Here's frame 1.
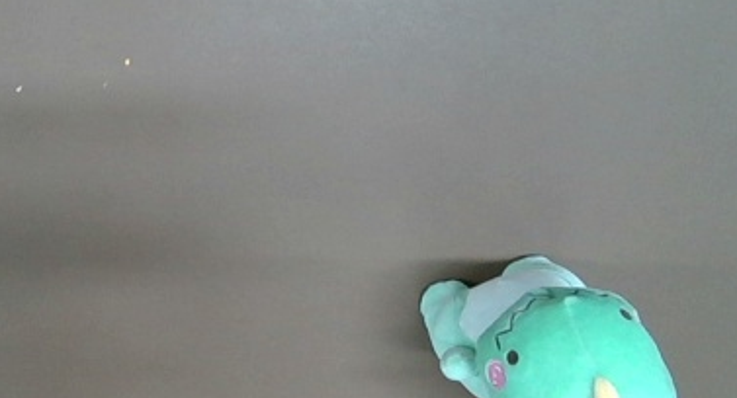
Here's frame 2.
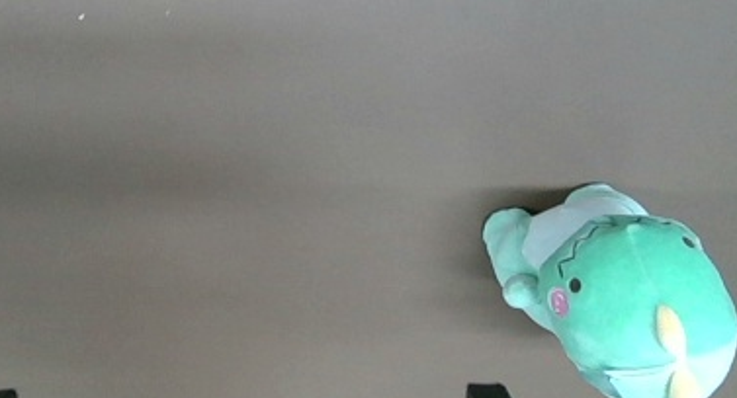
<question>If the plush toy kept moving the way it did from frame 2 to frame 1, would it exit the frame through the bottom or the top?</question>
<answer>the bottom</answer>
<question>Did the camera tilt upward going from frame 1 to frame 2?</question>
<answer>no</answer>
